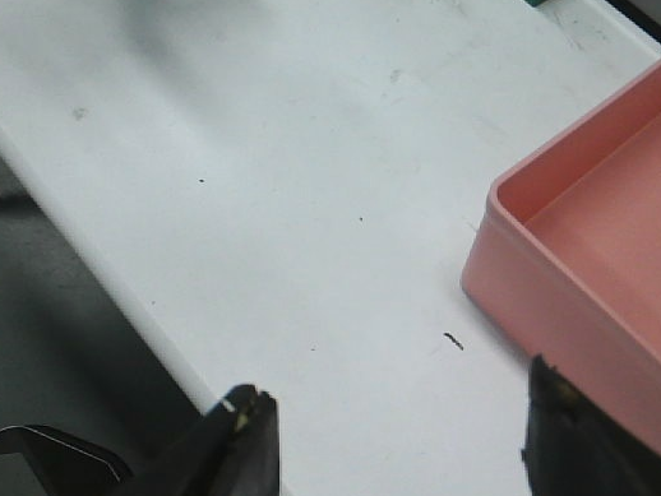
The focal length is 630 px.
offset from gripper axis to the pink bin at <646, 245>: Right 17.6 centimeters, down 7.8 centimeters.
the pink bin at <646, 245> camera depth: 44.2 centimeters.
